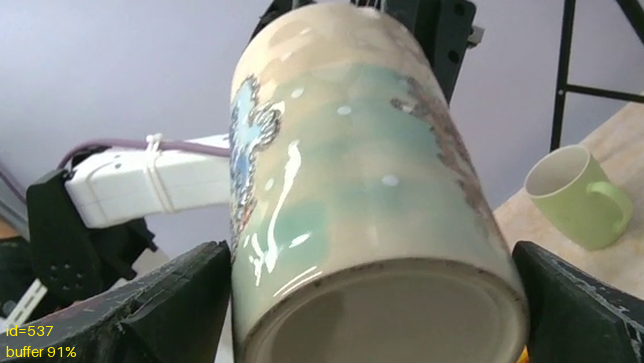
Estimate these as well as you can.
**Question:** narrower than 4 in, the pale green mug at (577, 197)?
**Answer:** yes

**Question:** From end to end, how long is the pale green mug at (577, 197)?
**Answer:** 4.8 in

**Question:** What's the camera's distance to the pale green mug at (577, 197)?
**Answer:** 20.3 in

